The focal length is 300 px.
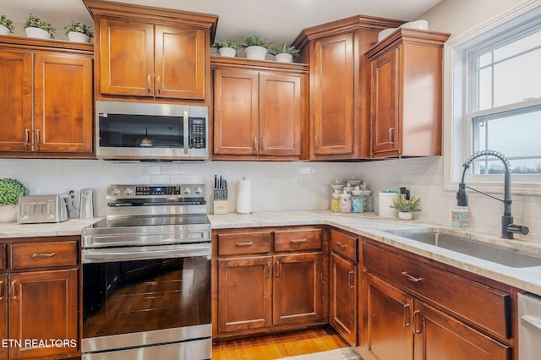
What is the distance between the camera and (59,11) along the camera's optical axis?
2285mm

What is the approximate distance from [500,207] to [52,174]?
3249 millimetres

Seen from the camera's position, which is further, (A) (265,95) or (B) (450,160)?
(A) (265,95)

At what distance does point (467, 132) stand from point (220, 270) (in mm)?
1978

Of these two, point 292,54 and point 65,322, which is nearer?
point 65,322

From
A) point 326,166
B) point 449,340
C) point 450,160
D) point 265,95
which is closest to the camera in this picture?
point 449,340

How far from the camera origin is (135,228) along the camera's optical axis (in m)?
1.99

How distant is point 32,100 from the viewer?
2170 millimetres

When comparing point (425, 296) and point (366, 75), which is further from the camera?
point (366, 75)

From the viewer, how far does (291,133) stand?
2.67 metres

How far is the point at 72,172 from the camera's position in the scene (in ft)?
8.25

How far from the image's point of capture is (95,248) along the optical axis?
6.36 feet

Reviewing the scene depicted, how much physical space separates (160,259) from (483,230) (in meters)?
2.08

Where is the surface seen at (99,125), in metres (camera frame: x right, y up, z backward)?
(-1.26, 0.40, -2.20)

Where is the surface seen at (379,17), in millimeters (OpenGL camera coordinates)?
(885, 1316, -2418)

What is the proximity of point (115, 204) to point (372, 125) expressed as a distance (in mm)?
2197

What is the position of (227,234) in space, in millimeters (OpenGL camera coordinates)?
(-312, -399, -2186)

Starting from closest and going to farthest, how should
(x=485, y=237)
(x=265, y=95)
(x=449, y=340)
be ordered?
(x=449, y=340) < (x=485, y=237) < (x=265, y=95)

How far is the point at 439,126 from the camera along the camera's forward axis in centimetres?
214

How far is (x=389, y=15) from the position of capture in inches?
94.3

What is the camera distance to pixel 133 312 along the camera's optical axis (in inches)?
78.4

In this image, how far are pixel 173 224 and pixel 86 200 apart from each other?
868mm

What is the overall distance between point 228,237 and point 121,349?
0.99m
